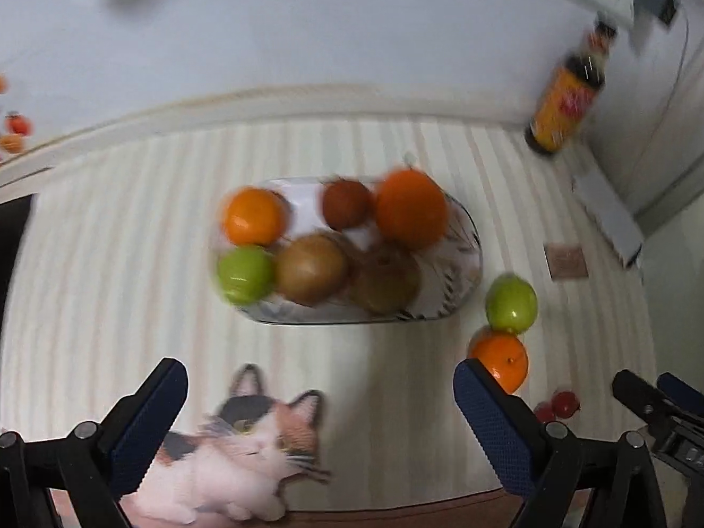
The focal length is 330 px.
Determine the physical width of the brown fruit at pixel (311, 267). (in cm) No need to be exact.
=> 6
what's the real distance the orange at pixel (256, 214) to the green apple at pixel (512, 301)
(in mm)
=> 258
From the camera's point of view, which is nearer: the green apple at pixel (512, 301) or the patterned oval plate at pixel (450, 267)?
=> green apple
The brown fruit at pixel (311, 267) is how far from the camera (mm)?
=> 263
